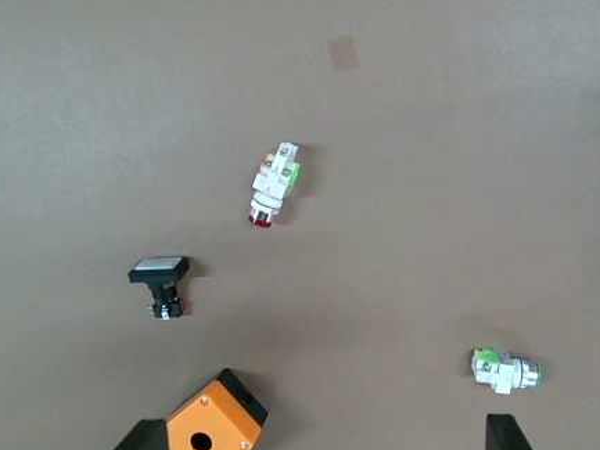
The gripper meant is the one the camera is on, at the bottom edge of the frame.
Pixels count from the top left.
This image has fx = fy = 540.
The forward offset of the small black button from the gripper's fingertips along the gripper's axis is 35.8 cm.
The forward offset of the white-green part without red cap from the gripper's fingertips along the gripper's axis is 33.9 cm.
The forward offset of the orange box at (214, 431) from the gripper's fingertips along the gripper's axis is 33.7 cm.
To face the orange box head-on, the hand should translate 13.5 cm to the left and 16.6 cm down.
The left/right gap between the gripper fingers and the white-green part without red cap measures 14.5 cm to the right.
